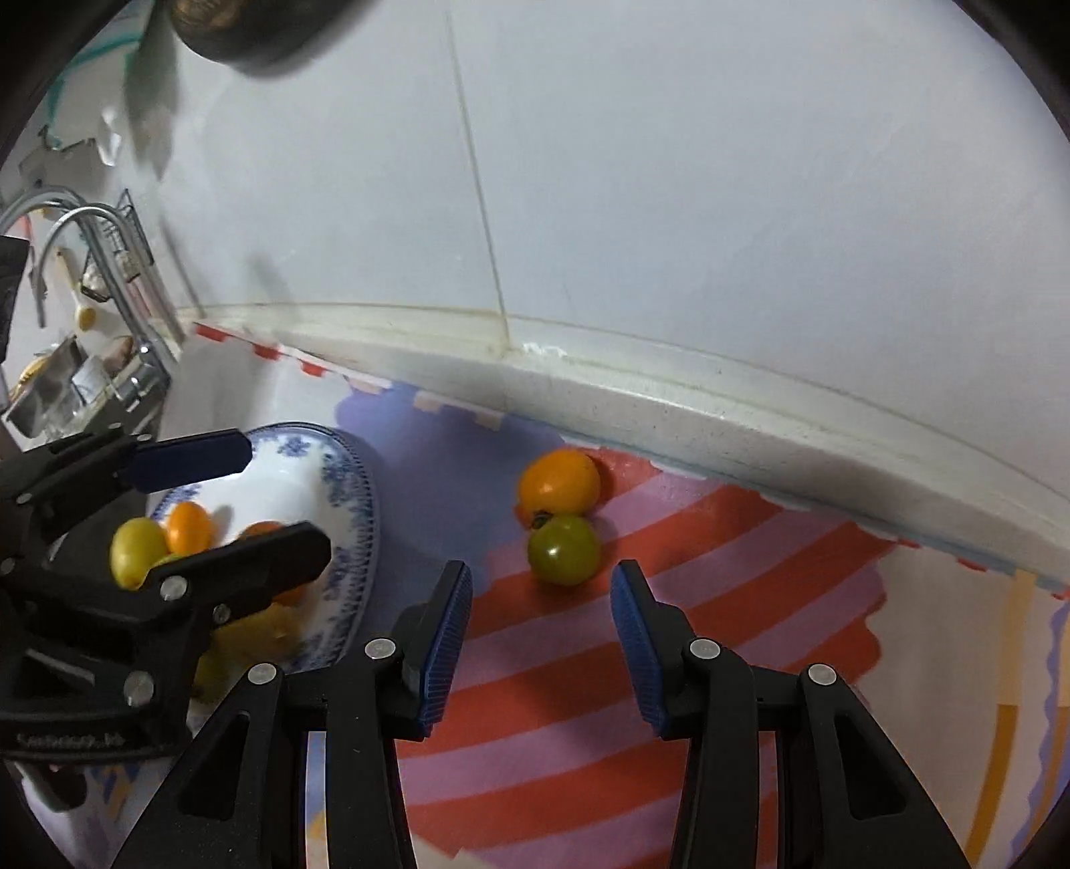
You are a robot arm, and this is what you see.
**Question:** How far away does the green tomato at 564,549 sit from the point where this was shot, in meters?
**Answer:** 0.151 meters

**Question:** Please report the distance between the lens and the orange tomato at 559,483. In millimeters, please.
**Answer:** 168 millimeters

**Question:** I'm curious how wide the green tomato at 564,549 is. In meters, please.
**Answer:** 0.029 meters

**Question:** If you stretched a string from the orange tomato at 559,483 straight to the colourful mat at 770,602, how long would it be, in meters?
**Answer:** 0.102 meters

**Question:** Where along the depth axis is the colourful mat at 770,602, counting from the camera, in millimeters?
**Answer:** 143 millimeters

